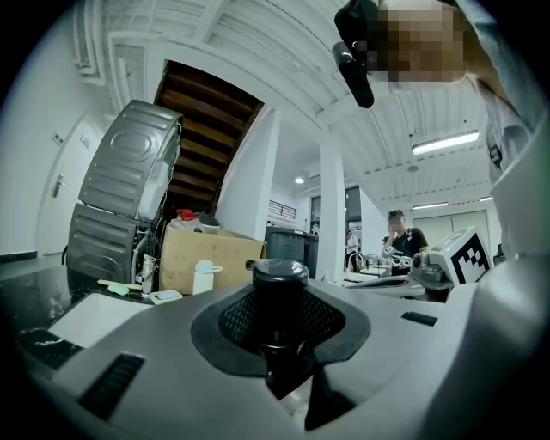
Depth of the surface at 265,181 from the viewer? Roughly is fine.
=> approx. 1.1 meters
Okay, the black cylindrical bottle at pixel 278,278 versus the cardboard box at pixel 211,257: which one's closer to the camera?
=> the black cylindrical bottle
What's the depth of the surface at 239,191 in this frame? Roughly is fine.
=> approx. 1.5 meters
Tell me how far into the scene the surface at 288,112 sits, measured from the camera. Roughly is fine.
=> approx. 1.3 meters
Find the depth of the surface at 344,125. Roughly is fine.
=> approx. 1.6 meters
